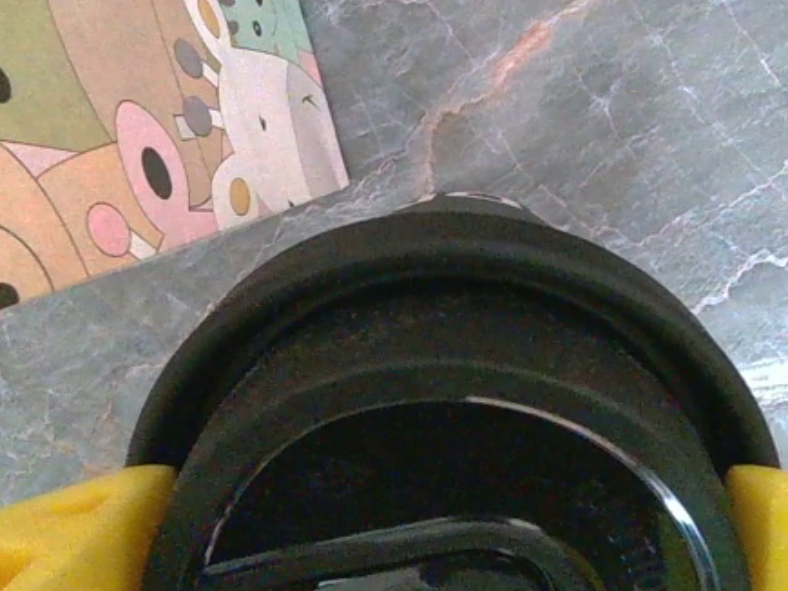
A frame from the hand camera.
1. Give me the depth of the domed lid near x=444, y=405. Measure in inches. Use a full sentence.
The distance between the camera and the domed lid near x=444, y=405 comes out to 3.0 in.
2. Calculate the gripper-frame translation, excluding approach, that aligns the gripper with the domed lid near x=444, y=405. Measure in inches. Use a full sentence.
Relative to where the gripper currently aims, the domed lid near x=444, y=405 lies 0.0 in to the left and 0.9 in up.
